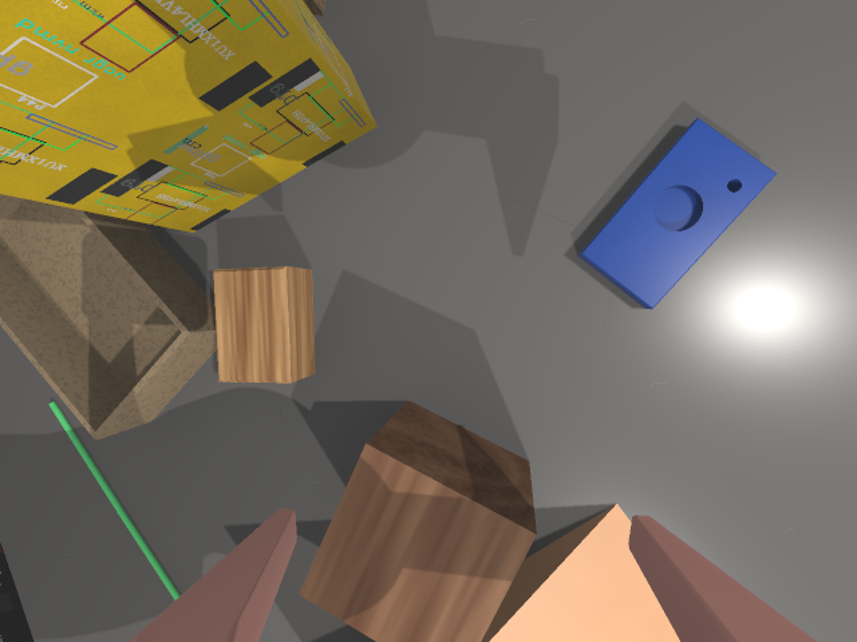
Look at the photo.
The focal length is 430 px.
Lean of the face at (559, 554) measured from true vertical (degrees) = 1
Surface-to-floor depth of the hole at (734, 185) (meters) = 0.006
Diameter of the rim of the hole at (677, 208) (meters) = 0.018
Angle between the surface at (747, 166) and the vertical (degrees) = 90
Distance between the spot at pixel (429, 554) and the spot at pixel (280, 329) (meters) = 0.106
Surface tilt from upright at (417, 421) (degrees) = 0
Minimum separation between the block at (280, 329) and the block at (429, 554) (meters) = 0.047
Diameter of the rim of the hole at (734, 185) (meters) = 0.005
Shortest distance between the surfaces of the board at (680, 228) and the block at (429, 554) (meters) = 0.083
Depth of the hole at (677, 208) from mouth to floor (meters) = 0.004
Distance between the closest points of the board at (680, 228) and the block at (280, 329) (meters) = 0.123
